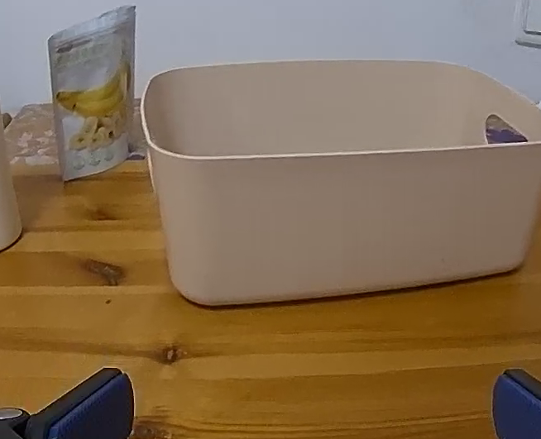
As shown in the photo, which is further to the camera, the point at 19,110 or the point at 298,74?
the point at 19,110

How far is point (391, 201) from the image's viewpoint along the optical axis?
0.379 metres

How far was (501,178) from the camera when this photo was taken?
387 millimetres

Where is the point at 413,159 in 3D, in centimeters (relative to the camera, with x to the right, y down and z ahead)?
(8.5, -3.6, 36.3)

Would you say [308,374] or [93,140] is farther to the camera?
[93,140]

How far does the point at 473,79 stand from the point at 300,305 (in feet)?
0.891

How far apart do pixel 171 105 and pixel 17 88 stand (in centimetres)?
38.2

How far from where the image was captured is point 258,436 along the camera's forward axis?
324 millimetres

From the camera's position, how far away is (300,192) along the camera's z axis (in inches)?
14.32

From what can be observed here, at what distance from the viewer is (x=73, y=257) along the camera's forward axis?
1.559ft

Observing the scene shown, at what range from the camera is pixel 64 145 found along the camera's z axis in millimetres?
574

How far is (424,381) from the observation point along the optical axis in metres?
0.359

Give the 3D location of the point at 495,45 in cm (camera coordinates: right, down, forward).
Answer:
(31.0, -24.4, 79.7)

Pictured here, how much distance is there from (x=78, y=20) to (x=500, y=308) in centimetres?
62.1

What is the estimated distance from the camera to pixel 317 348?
0.387 metres

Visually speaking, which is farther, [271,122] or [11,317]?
[271,122]

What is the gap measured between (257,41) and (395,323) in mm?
491
